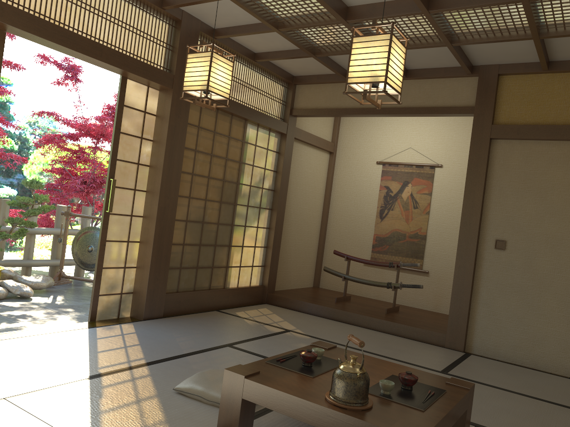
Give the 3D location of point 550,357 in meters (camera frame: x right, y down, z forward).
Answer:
(2.54, 1.37, 4.71)

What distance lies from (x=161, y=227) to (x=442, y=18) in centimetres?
316

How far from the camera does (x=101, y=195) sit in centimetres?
1082

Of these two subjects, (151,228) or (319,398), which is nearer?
(319,398)

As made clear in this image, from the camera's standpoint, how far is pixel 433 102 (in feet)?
18.1

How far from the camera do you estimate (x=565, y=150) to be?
4.78 m

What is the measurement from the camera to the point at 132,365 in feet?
11.1

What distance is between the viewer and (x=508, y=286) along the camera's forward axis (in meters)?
4.96

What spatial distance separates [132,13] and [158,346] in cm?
287

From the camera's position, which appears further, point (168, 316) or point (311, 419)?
point (168, 316)

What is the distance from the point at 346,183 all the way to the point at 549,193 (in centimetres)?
316

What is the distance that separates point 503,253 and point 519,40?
2046 mm

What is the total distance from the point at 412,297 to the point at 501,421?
3.64m

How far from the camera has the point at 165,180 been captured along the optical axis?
4.76 meters

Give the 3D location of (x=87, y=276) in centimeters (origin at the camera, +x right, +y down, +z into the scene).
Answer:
(-320, 102, 800)

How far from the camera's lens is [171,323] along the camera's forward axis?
4.69 meters

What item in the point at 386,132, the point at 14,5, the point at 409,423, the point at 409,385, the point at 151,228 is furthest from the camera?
the point at 386,132

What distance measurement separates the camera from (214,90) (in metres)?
3.10

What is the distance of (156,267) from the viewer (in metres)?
4.78

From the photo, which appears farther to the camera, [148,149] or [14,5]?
[148,149]

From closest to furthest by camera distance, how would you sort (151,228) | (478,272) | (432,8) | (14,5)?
(14,5)
(432,8)
(151,228)
(478,272)

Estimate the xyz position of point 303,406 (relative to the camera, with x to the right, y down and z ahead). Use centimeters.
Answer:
(8, 87, 222)

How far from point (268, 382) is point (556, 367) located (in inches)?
141
